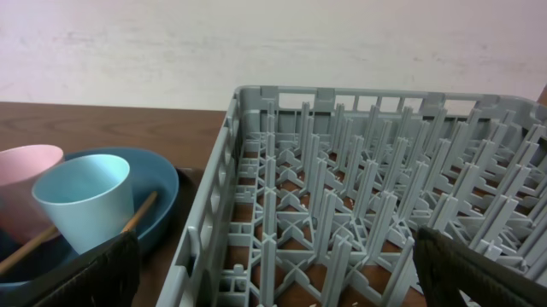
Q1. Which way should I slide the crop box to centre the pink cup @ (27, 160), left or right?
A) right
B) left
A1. B) left

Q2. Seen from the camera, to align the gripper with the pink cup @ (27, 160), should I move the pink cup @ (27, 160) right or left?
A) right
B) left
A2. A) right

